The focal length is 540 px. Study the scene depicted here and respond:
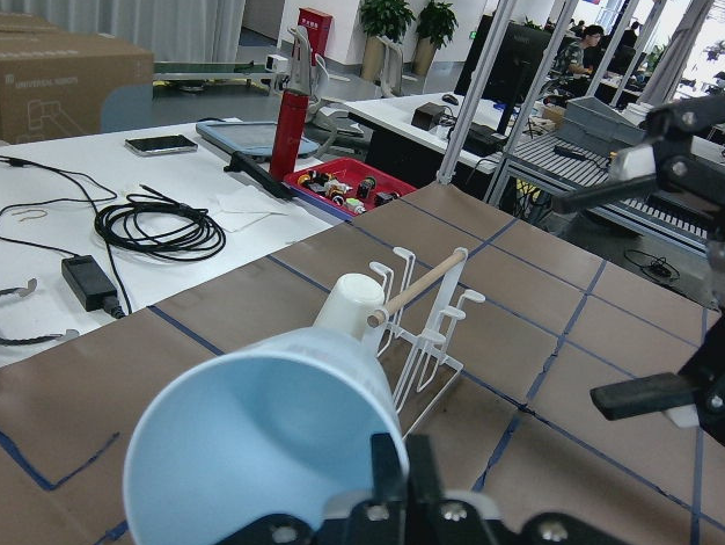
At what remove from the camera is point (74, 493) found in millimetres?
488

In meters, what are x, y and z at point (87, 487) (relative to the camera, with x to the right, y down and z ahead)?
(-0.253, 0.198, 0.495)

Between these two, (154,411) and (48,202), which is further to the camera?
(48,202)

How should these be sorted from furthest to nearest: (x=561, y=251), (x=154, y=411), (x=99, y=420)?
(x=561, y=251), (x=99, y=420), (x=154, y=411)

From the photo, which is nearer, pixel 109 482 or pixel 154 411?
pixel 154 411

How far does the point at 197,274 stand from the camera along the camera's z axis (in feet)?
3.134

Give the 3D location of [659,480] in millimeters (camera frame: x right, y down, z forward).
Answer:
(393, 275, 703)

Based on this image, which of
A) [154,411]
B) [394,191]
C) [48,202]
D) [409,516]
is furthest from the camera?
[394,191]

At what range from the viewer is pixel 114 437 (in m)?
0.547

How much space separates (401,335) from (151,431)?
67.5cm

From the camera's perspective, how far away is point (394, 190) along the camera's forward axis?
4.883ft

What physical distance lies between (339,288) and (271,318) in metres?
0.213

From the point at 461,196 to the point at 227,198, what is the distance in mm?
604

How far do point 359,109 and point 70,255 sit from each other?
5.154 ft

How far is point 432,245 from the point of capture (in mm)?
1130

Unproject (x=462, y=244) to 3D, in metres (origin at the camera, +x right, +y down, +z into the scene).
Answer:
(0.218, -0.062, 1.169)

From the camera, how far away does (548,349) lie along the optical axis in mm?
905

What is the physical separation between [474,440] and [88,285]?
597 millimetres

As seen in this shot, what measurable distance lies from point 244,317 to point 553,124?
2181 mm

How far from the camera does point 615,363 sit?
921mm

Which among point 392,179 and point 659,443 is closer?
point 659,443

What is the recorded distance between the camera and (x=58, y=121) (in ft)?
8.965

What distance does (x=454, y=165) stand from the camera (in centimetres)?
142.2
